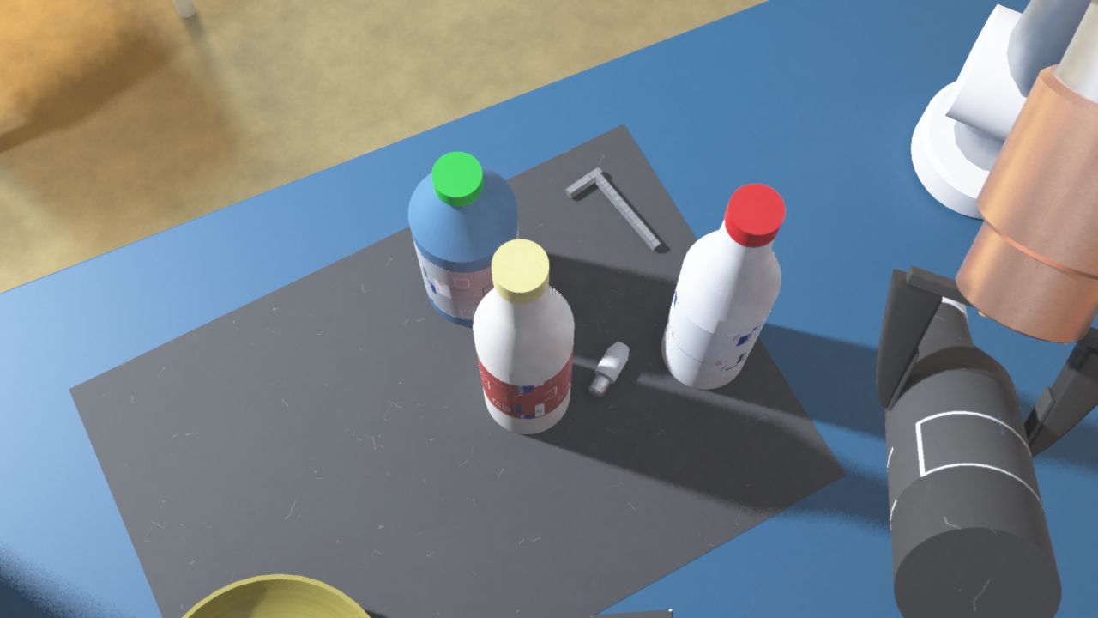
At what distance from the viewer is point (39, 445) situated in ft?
2.70

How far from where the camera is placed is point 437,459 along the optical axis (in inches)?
32.26

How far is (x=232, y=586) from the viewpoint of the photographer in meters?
0.76

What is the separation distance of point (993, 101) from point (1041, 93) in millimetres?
333

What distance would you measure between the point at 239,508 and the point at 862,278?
468 millimetres

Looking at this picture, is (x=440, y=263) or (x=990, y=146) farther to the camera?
(x=990, y=146)

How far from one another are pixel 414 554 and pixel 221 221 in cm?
28.8

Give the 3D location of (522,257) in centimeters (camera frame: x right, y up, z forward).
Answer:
(-1.4, 2.7, 62.2)

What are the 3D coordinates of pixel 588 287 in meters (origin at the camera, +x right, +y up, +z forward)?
(0.029, 0.015, 0.864)

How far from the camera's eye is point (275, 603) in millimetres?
768

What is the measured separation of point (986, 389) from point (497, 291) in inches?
9.79

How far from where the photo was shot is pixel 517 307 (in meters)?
0.64

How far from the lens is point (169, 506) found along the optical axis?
0.81 meters

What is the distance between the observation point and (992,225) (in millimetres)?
484

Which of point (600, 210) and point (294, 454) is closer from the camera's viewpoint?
point (294, 454)

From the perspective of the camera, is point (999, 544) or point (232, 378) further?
point (232, 378)

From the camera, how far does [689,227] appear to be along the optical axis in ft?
2.89
